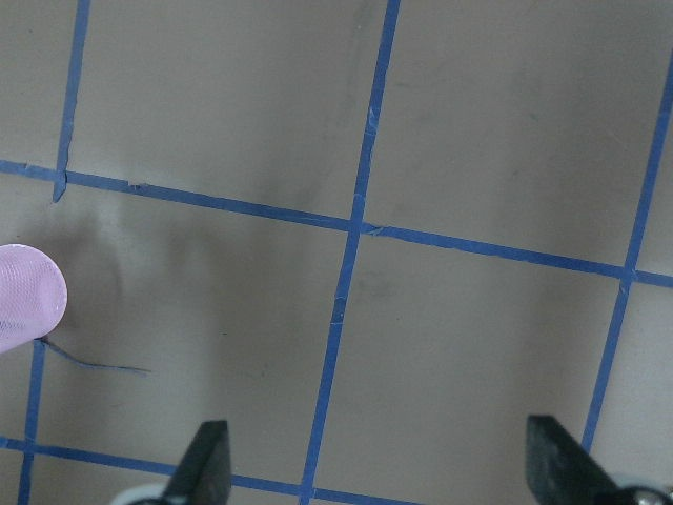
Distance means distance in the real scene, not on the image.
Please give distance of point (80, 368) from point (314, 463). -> 22.0cm
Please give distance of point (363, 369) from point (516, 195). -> 19.8cm
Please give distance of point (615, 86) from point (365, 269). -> 25.7cm
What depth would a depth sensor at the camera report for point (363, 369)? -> 42.3cm
